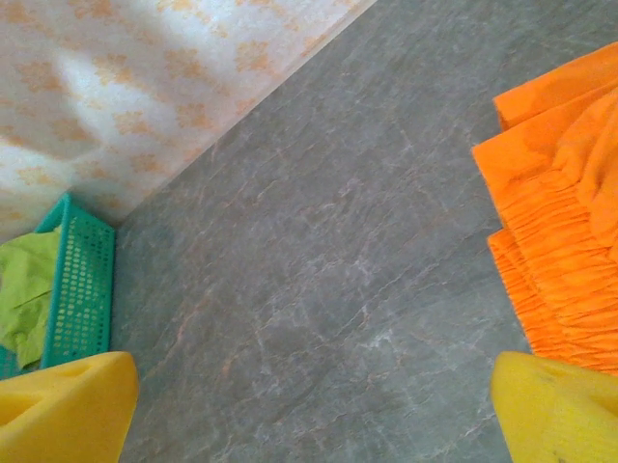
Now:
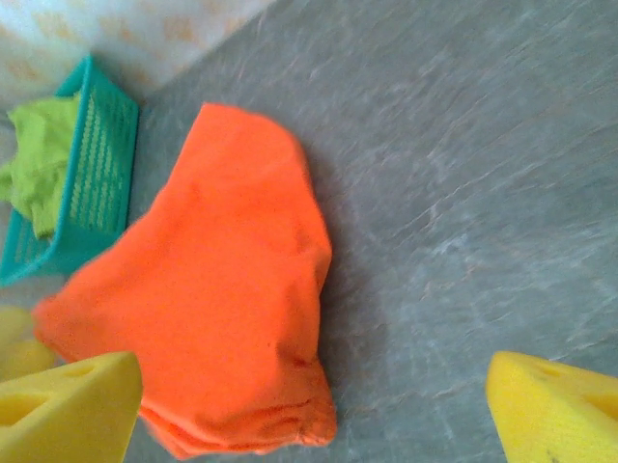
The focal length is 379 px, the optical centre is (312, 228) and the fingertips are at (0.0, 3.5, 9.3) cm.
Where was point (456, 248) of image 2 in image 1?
[386, 341]
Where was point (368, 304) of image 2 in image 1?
[326, 399]
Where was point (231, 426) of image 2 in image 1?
out of view
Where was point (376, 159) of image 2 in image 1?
[316, 268]
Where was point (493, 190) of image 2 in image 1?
[406, 289]
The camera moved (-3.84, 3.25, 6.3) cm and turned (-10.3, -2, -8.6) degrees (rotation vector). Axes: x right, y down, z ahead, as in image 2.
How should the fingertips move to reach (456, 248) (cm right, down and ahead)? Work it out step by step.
Match in image 1: (386, 341)
Lens distortion: small
Corrected for the turn = (386, 341) rotated by (10.3, 2, 8.6) degrees = (384, 281)
Disparity in x = 384 − 456 = -72 px
Pixels from centre = 384 − 312 = 72 px
Depth = (focal length × move right − pixels from centre × move ahead) ÷ disparity = (379 × (-3.84) − 72 × 6.3) ÷ (-72) = (-1455.36 − 453.6) ÷ (-72) = -1908.96 ÷ (-72) = 26.5 cm
Right of the camera = (x − centre x) × depth ÷ focal length = (456 − 312) × 26.5 ÷ 379 = 10.1 cm
Down from the camera = (y − centre y) × depth ÷ focal length = (248 − 228) × 26.5 ÷ 379 = 1.4 cm
From the fingertips = (right, down, depth) − fingertips = (10.1, 1.4, 26.5) − (0.0, 3.5, 9.3) = (10.1, -2.1, 17.2) cm
Would closing now pinch that exact spot? no
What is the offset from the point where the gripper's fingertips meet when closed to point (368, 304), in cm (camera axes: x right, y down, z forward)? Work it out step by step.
Match in image 1: (326, 399)
Lens distortion: small
Corrected for the turn = (326, 399) rotated by (10.3, 2, 8.6) degrees = (319, 324)
Disparity in x = 319 − 368 = -49 px
Pixels from centre = 319 − 312 = 7 px
Depth = (focal length × move right − pixels from centre × move ahead) ÷ disparity = (379 × (-3.84) − 7 × 6.3) ÷ (-49) = (-1455.36 − 44.1) ÷ (-49) = -1499.46 ÷ (-49) = 30.6 cm
Right of the camera = (x − centre x) × depth ÷ focal length = (368 − 312) × 30.6 ÷ 379 = 4.5 cm
Down from the camera = (y − centre y) × depth ÷ focal length = (304 − 228) × 30.6 ÷ 379 = 6.1 cm
From the fingertips = (right, down, depth) − fingertips = (4.5, 6.1, 30.6) − (0.0, 3.5, 9.3) = (4.5, 2.6, 21.3) cm
Would closing now pinch that exact spot? no
